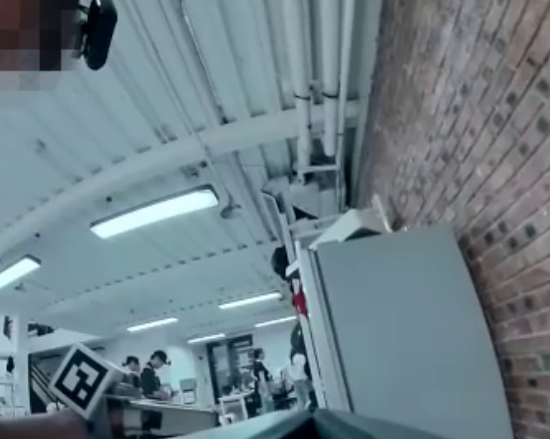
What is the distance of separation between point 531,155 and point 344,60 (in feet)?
3.62

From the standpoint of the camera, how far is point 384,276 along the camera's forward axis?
2.300ft

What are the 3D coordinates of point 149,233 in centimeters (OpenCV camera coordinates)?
(-153.1, 12.0, 298.7)

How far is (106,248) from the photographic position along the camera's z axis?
118.48 inches

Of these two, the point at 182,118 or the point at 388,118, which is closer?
the point at 388,118

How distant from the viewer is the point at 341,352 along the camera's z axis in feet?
1.98

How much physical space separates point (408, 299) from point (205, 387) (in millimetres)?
3942

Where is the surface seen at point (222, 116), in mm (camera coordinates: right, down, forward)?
(-425, -825, 2023)

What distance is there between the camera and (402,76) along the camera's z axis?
1075 millimetres

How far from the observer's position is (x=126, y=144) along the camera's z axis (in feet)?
6.63

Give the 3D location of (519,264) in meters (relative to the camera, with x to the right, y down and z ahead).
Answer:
(0.690, 0.087, 0.500)

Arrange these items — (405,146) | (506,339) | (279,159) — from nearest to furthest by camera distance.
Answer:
1. (506,339)
2. (405,146)
3. (279,159)

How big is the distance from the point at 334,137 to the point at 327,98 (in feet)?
1.02

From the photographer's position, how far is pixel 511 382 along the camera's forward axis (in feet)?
1.53

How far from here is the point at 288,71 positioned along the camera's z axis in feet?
5.76

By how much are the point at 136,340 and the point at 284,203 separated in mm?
3700

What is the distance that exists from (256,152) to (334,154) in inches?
30.39

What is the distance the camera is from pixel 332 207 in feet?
8.45

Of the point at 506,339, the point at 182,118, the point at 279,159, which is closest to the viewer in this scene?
the point at 506,339

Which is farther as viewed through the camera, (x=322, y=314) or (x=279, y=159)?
(x=279, y=159)

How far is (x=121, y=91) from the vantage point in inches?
65.57

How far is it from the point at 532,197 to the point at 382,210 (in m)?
0.99

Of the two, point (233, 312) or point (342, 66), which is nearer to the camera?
point (342, 66)
